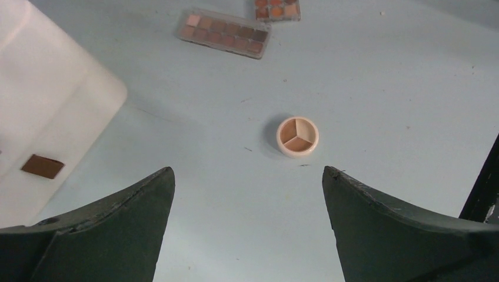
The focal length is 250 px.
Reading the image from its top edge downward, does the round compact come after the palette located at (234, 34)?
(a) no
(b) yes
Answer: (b) yes
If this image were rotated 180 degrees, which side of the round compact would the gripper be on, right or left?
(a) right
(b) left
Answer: (a) right
